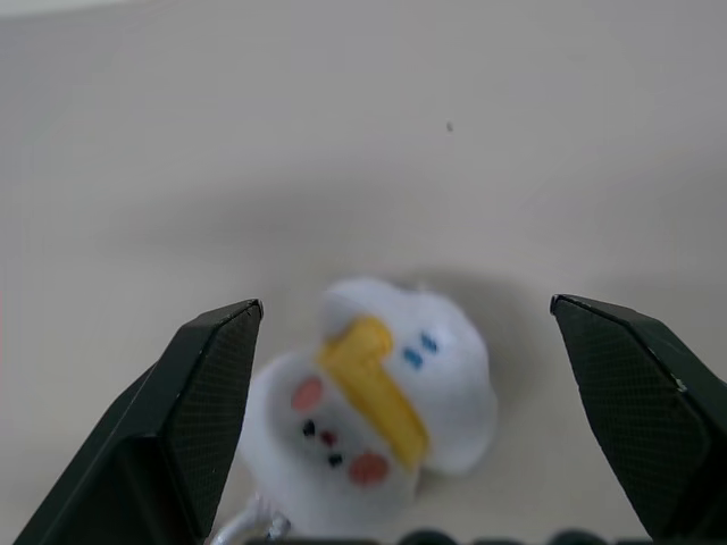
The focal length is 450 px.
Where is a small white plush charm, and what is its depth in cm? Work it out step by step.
Location: (370, 409)
Edges: (274, 504), (464, 314)
Apparent size = sqrt((464 - 274)^2 + (504 - 314)^2) = 269 px
Actual size ≈ 7.5 cm
Depth = focal length * actual size / apparent size = 450 * 7.5 / 269 = 12.5 cm
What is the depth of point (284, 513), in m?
0.124
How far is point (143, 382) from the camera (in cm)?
6.8
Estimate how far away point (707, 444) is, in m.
0.060
